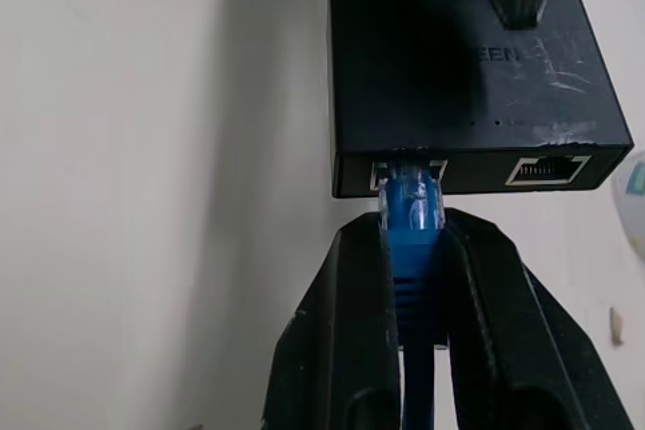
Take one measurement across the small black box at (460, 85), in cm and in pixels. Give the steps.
Actual size ≈ 6.2 cm
Opposite edges: (331, 89), (610, 81)
Size in pixels = √((610 - 331)² + (89 - 81)²) = 279 px
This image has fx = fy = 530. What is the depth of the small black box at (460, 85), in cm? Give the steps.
Depth = focal length × actual size / size in pixels = 530 × 6.2 / 279 = 11.8 cm
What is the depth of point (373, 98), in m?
0.108
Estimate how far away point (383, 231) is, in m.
0.087
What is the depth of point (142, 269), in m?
0.144
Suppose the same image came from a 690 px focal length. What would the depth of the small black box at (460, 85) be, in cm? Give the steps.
Depth = focal length × actual size / size in pixels = 690 × 6.2 / 279 = 15.3 cm
